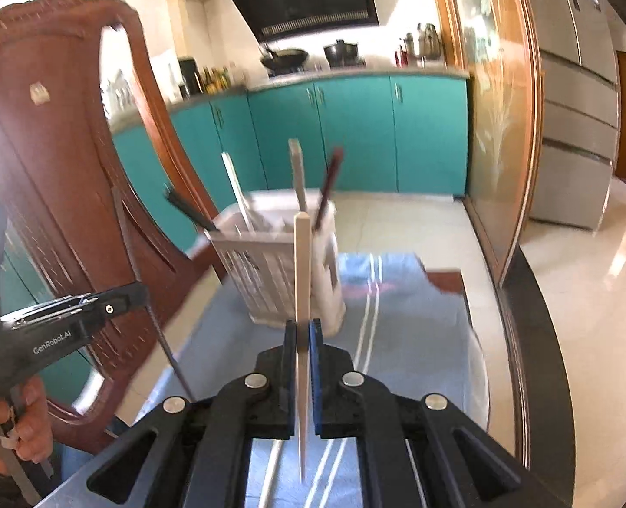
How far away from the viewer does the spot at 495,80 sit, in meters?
0.72m

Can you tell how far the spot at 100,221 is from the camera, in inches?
9in

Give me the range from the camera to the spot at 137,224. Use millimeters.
284mm

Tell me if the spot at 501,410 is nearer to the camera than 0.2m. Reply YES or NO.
NO

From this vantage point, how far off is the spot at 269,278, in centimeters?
30cm

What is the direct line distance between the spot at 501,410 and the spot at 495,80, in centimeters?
119cm

